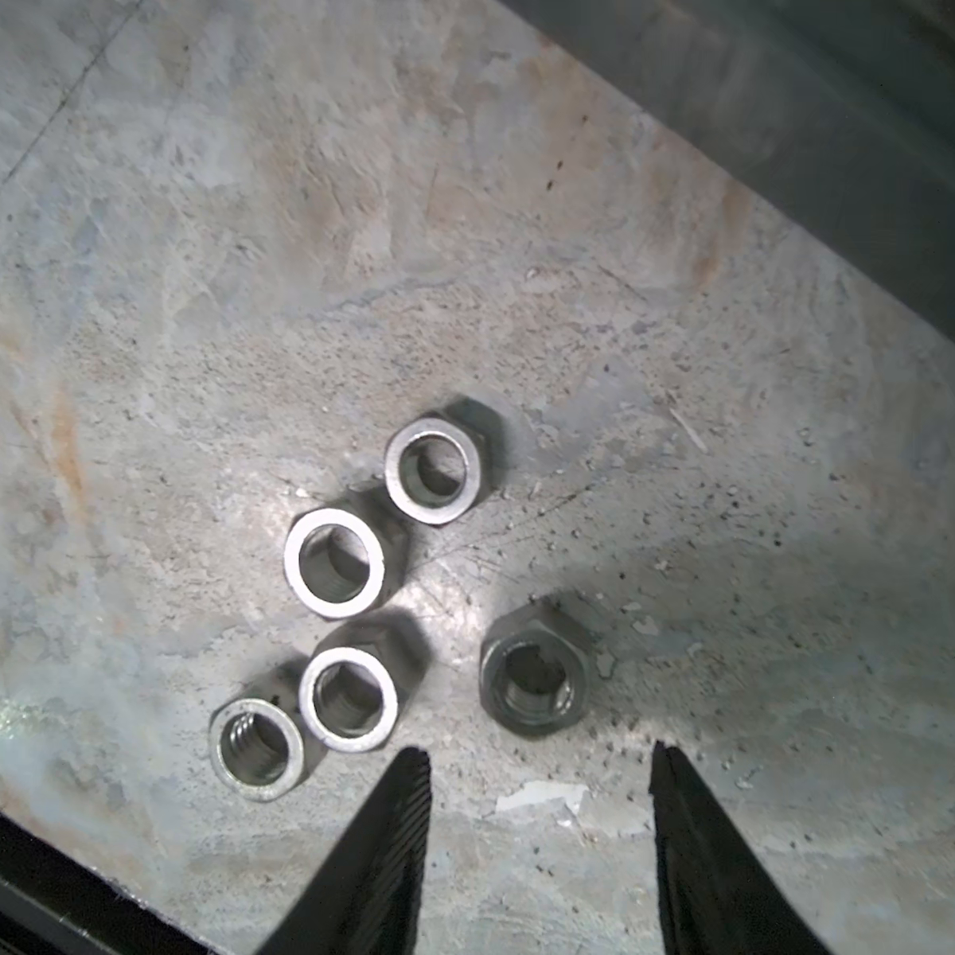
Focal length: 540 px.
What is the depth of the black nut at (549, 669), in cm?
11.4
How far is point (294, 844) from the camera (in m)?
0.14
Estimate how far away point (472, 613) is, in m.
0.13
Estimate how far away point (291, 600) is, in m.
0.13
